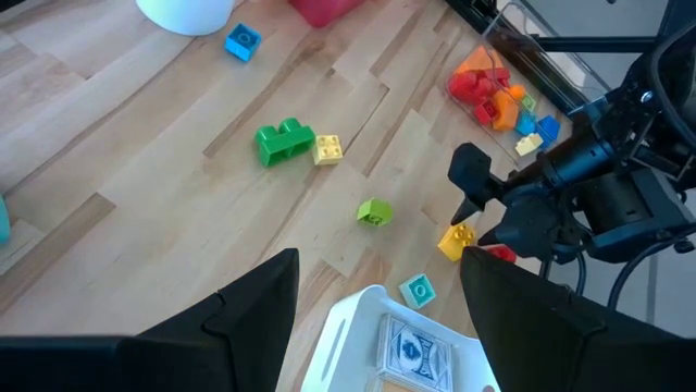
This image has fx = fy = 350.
Between point (x=317, y=322) and point (x=486, y=322), which is at greater depth?
=> It's point (x=317, y=322).
Let me know the depth of point (x=252, y=193). Use inches. No need to be exact.
=> About 16 inches.
Depth order question: does point (x=253, y=351) come after point (x=487, y=110) going away from the camera? Return a boolean.
=> false
Estimate the distance that separates point (x=487, y=110) and point (x=486, y=322). Use inches. No need to be exact.
=> Approximately 23 inches.
